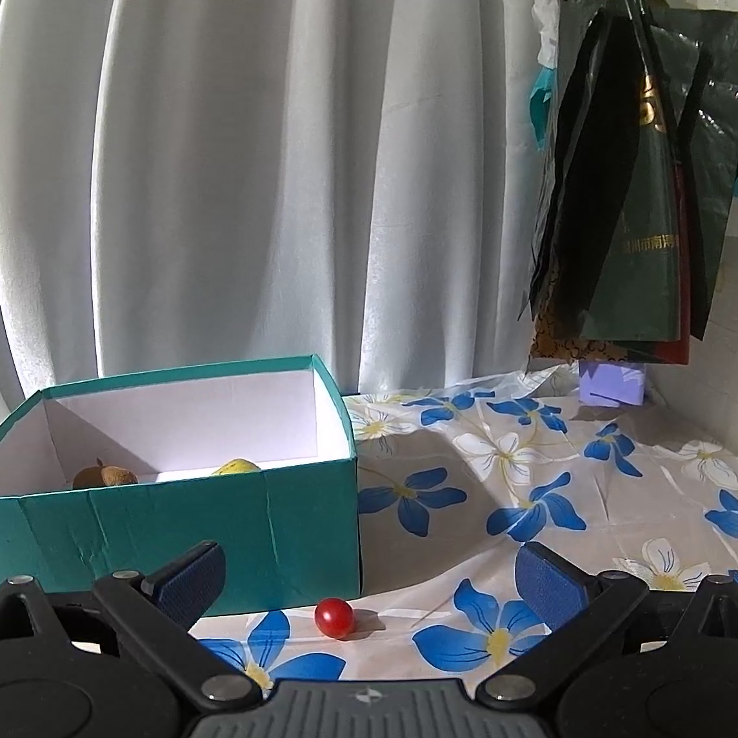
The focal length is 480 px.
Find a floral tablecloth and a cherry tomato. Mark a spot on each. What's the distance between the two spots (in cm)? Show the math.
Floral tablecloth: at (555, 514), depth ≈ 37.7 cm
Cherry tomato: at (334, 617), depth ≈ 27.6 cm
Difference across the image ≈ 18.2 cm
Depth difference = 37.7 - 27.6 = 10.1 cm
Distance = sqrt(difference across the image^2 + depth difference^2) = sqrt(18.2^2 + 10.1^2) = 20.8 cm
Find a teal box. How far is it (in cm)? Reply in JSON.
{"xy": [168, 533], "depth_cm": 25.9}
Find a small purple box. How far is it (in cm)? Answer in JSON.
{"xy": [613, 382], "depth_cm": 43.7}
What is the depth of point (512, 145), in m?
0.495
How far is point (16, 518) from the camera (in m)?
0.231
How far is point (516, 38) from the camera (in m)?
0.421
